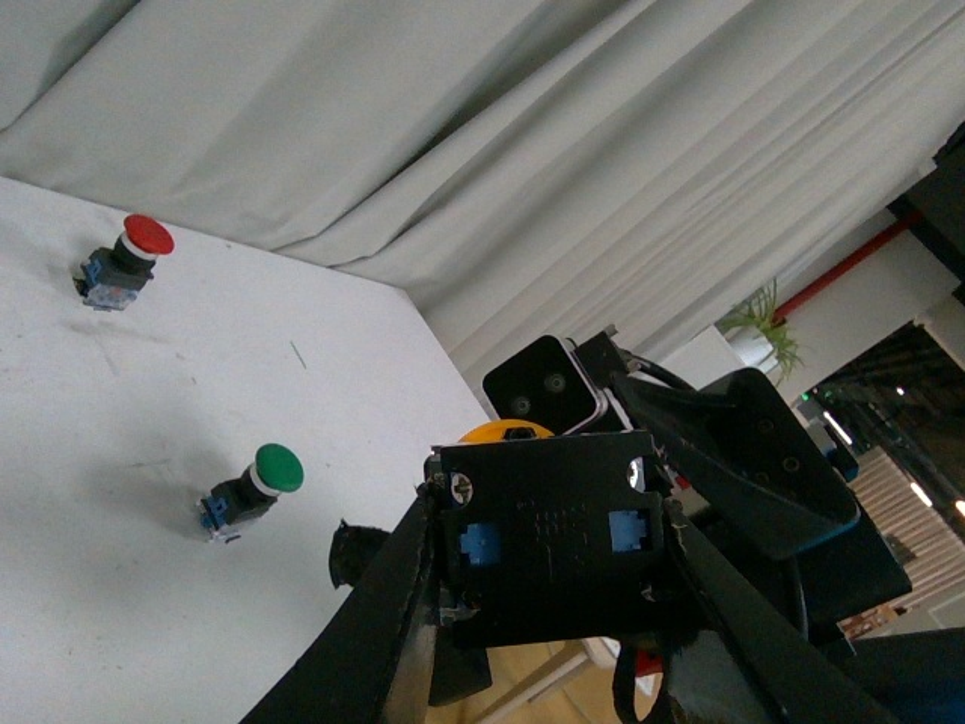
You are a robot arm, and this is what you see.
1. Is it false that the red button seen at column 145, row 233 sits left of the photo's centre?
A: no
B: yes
A: no
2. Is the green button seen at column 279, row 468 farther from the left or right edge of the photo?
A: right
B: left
A: right
